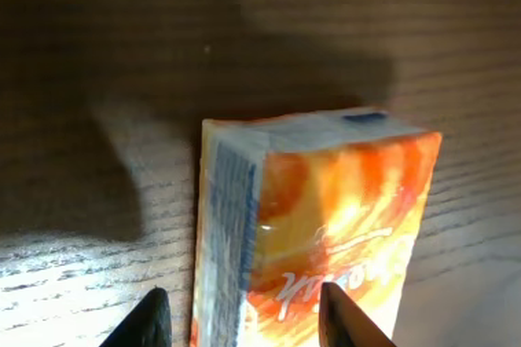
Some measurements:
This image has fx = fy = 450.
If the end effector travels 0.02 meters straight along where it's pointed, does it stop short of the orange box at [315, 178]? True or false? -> False
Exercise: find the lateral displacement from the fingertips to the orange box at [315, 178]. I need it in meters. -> Right: 0.016 meters
